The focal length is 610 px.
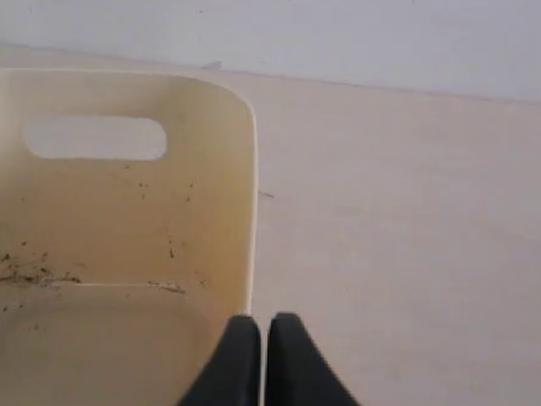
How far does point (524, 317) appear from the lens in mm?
370

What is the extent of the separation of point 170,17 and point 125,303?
37.5cm

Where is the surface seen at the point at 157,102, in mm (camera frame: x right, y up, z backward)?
(-58, 52, -314)

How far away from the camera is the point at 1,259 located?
36.6cm

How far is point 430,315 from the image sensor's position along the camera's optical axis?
0.371 metres

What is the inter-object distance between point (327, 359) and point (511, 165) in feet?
0.887

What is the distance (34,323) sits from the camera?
1.171ft

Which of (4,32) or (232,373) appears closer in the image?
(232,373)

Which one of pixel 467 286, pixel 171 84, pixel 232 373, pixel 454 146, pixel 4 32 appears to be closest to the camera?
pixel 232 373

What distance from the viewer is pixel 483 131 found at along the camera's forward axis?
0.562 m

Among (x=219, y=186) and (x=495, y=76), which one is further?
(x=495, y=76)

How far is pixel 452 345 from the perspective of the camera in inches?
13.83

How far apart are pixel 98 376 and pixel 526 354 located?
0.237m

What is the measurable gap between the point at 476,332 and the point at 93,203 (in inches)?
9.25

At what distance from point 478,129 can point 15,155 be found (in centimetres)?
40.8

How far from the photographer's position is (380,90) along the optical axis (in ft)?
2.074

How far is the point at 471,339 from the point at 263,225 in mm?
161

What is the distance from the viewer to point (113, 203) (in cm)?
35.2

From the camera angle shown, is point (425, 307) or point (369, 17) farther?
point (369, 17)

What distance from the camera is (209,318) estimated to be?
1.184ft

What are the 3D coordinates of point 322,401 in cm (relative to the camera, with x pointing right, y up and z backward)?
(0.7, -2.7, -8.4)

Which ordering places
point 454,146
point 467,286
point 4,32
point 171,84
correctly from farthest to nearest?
1. point 4,32
2. point 454,146
3. point 467,286
4. point 171,84

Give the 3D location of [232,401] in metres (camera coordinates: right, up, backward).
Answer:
(-0.005, -0.027, -0.084)
